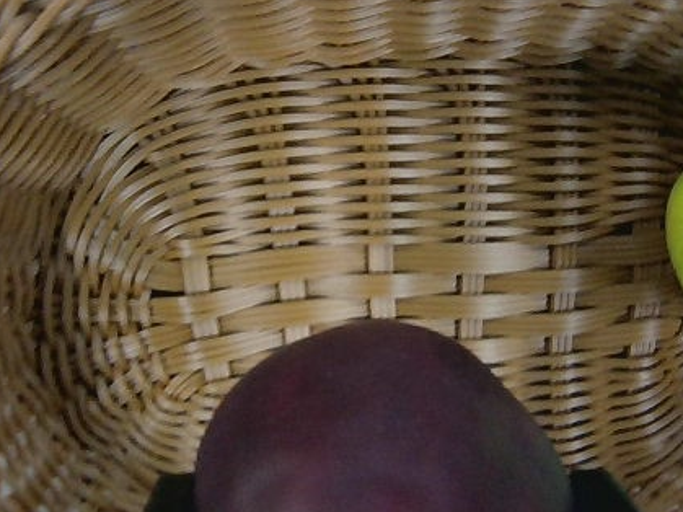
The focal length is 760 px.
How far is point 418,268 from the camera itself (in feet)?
0.86

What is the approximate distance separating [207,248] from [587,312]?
13.8 cm

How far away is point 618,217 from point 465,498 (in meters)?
0.17

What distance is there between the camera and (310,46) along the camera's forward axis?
0.24 metres

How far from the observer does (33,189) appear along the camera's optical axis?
0.740 feet

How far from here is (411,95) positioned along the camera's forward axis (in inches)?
10.05

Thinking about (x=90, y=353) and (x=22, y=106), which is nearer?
(x=22, y=106)

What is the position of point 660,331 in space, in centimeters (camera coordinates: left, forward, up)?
(-11.9, 28.6, -2.8)

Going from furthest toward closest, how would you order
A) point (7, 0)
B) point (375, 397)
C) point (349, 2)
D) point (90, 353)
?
1. point (90, 353)
2. point (349, 2)
3. point (7, 0)
4. point (375, 397)

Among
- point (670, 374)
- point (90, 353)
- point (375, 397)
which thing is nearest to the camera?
point (375, 397)

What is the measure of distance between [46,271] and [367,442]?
0.493 ft

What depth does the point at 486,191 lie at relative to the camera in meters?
0.26

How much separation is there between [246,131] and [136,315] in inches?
2.82

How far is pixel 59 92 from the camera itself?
0.668ft

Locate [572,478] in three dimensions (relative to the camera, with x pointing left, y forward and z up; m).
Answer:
(-0.044, 0.146, -0.042)

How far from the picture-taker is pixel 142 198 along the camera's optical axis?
9.59 inches

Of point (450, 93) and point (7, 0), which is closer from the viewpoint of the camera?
point (7, 0)

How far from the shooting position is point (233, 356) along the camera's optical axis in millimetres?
257

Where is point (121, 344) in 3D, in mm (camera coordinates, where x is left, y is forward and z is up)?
(73, 252, -30)

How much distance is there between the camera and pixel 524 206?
0.27m

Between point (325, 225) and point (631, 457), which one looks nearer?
point (325, 225)

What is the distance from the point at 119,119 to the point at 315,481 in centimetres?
14.8
